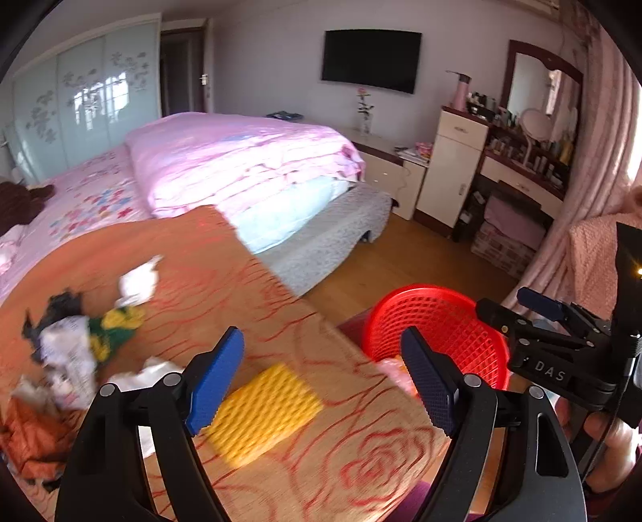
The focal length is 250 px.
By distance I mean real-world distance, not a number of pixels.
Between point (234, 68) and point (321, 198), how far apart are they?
3.15m

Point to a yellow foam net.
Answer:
(263, 407)

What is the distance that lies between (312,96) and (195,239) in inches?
93.24

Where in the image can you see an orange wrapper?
(31,437)

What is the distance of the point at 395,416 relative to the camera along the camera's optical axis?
0.523 feet

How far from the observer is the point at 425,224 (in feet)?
5.01

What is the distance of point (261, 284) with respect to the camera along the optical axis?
25.1cm

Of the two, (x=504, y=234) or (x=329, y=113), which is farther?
(x=329, y=113)

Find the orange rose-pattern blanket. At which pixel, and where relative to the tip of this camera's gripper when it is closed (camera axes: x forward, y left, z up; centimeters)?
[225,289], offset (11.0, 9.8, 1.2)

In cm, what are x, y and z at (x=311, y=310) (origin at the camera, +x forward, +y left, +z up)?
(23.4, 0.9, -4.1)

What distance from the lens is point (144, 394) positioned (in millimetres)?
62

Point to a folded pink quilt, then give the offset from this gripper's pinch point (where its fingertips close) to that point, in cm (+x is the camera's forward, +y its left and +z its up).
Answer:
(240,160), offset (52.5, 23.7, 35.1)

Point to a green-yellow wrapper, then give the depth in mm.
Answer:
(116, 327), 157 mm

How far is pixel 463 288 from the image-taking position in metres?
1.12

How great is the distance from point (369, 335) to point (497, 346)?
19.1 cm

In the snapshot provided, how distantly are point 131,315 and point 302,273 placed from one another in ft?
2.47

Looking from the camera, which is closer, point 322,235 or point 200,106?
point 322,235

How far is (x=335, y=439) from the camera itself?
145mm

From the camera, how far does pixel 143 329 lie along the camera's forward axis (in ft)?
0.62

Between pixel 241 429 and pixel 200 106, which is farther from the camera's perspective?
pixel 200 106

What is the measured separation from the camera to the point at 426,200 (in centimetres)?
142.8

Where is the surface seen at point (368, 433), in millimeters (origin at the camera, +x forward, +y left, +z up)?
(149, -35, -121)

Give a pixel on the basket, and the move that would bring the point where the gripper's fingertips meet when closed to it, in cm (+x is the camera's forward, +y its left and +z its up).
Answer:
[441,321], offset (22.2, -19.1, -5.0)
